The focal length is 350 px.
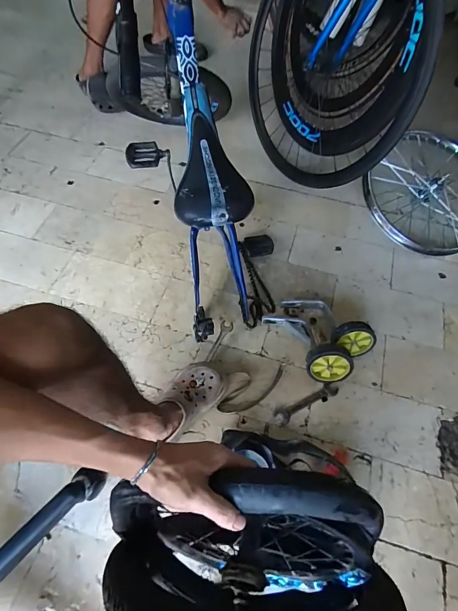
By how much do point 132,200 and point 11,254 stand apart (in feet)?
1.267

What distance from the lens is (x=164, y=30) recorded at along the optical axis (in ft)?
4.432

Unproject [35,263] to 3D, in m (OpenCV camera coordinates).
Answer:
(-0.554, -0.122, 1.003)

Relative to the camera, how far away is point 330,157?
111.2cm

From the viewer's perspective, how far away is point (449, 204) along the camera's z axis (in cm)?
102.1

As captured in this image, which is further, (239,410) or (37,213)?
(37,213)

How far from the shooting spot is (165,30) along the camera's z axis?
1.350 m

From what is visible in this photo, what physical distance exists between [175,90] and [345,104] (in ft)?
1.983

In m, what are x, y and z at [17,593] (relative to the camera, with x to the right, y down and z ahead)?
(-0.383, 0.523, 0.656)

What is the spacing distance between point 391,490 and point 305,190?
2.851 ft

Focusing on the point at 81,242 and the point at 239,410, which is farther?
the point at 81,242

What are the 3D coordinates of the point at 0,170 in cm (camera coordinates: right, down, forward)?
(-76.4, -45.2, 116.4)

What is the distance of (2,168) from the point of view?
1.164m

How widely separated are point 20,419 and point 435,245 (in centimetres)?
110.8

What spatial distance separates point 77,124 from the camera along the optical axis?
1299 millimetres

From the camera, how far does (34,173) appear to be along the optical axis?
119.1 cm

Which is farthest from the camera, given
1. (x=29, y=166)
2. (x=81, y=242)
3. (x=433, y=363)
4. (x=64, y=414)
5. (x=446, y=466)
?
(x=29, y=166)

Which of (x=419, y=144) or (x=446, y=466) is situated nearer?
(x=446, y=466)

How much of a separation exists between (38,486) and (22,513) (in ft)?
0.164

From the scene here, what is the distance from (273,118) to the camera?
116.1 cm

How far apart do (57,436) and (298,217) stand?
93.1 cm

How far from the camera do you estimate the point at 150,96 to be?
3.682ft

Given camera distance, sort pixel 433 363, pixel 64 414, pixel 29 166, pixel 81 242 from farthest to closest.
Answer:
1. pixel 29 166
2. pixel 81 242
3. pixel 433 363
4. pixel 64 414
